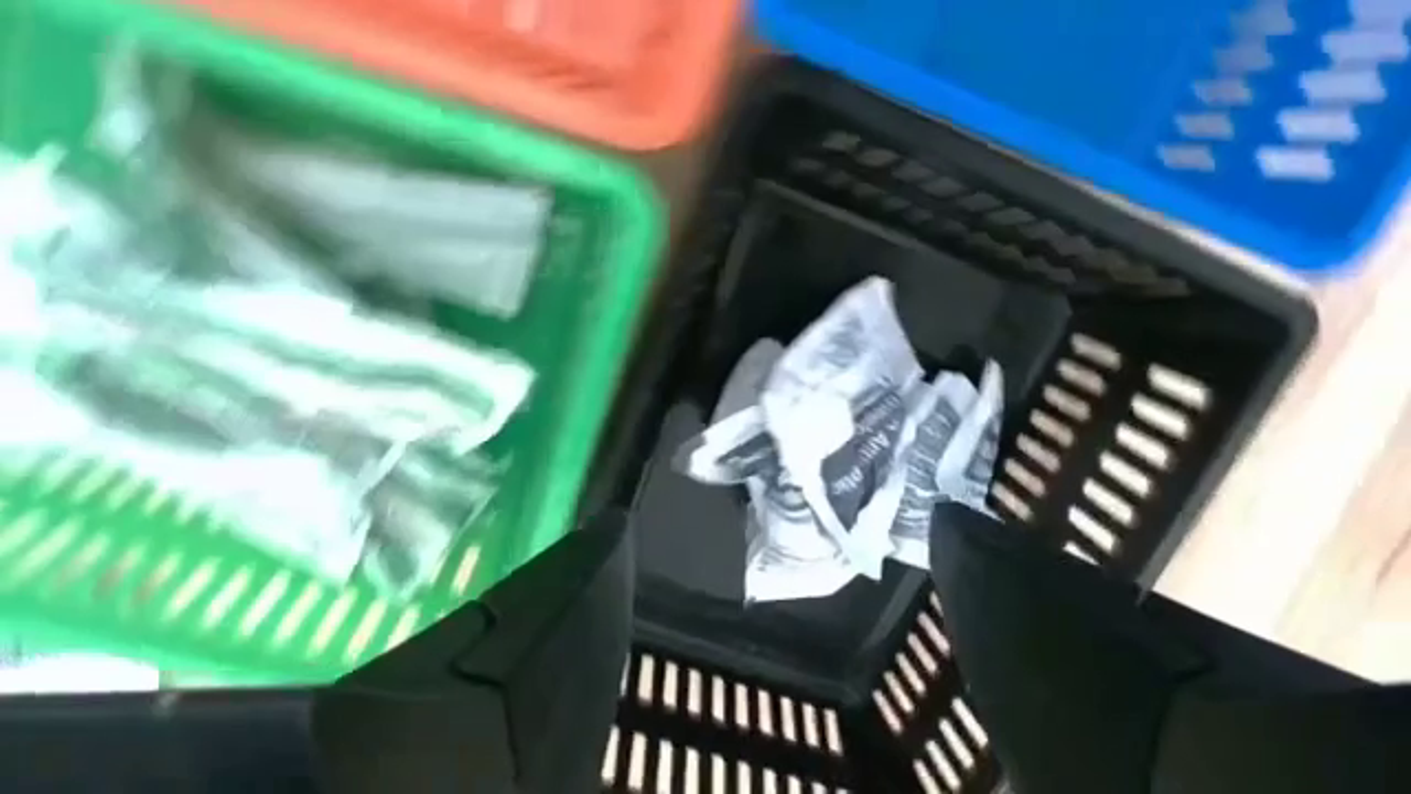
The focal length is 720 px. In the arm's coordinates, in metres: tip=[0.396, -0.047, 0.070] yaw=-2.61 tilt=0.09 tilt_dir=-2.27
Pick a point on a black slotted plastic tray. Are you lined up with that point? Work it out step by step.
Black slotted plastic tray: pixel (1050, 323)
Going straight down, the gripper lands at: (745, 441)
Offset right in the picture: about 0.076 m
Offset up in the picture: about 0.018 m
Picture right, in the arm's axes = (cos(yaw), sin(yaw)) = (cos(-2.61), sin(-2.61)) = (-0.862, -0.507)
Picture up, in the arm's axes = (-sin(yaw), cos(yaw)) = (0.507, -0.862)
Move = offset right * picture right + offset up * picture up = 0.076 * (-0.862, -0.507) + 0.018 * (0.507, -0.862) = (-0.056, -0.054) m
Goal = tip + move = (0.396, -0.047) + (-0.056, -0.054) = (0.340, -0.101) m
Distance to move = sqrt((-0.056)^2 + (-0.054)^2) = 0.078 m
Lined up (within 0.02 m)? 0.078 >= 0.02, so no
